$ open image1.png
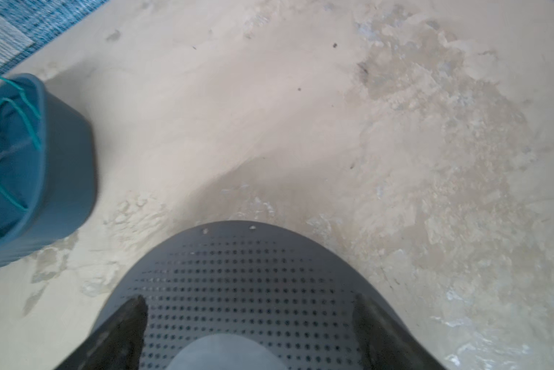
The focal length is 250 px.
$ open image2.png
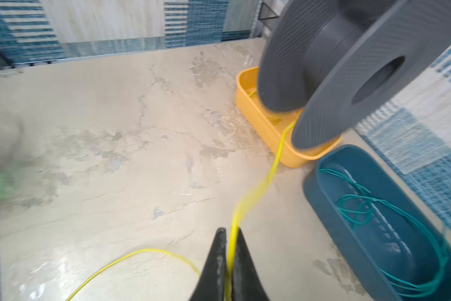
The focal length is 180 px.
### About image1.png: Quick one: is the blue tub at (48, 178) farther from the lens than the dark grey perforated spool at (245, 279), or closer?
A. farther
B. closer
A

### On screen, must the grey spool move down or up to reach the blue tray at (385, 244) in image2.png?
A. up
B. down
B

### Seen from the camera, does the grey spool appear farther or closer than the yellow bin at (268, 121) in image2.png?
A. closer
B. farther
A

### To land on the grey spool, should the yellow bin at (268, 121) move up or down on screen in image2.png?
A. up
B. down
A

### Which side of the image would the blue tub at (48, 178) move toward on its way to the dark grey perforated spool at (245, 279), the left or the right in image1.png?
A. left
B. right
B

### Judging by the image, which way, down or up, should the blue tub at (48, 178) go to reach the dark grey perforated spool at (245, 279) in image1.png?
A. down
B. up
A

